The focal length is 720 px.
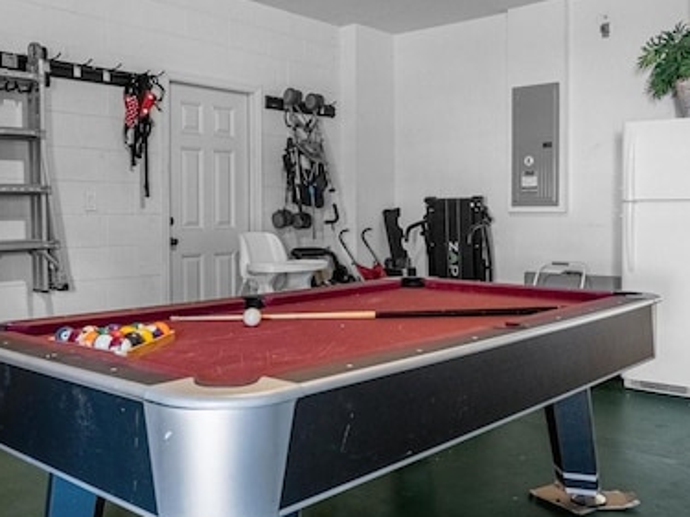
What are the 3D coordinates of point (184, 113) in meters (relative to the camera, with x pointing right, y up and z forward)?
(-1.12, 1.01, 5.01)

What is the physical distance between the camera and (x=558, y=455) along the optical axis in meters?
2.76

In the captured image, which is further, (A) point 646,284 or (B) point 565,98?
(B) point 565,98

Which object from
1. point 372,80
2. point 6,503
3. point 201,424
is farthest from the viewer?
point 372,80

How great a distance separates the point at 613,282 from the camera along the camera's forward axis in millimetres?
5084

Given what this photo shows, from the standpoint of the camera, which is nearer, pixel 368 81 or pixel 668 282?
pixel 668 282

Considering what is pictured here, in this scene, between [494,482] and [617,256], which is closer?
[494,482]

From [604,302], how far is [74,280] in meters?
3.15

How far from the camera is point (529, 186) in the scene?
5.73 metres

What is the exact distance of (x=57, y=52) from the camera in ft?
13.9

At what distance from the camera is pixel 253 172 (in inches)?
216

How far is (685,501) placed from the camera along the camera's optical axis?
2821 millimetres

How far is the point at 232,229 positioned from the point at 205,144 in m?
0.66

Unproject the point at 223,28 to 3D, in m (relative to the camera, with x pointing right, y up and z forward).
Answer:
(-0.88, 1.67, 5.24)

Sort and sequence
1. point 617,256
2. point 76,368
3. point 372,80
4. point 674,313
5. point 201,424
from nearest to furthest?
point 201,424, point 76,368, point 674,313, point 617,256, point 372,80

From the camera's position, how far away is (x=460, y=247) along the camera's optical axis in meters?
5.83

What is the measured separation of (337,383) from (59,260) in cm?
330

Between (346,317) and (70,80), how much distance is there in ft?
9.25

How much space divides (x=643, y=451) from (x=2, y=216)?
3.55 m

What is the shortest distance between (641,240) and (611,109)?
1219 mm

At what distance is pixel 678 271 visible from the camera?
4.46 metres

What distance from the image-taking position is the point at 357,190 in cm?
617

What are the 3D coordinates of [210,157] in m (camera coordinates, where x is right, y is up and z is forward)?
(-0.97, 0.73, 5.21)
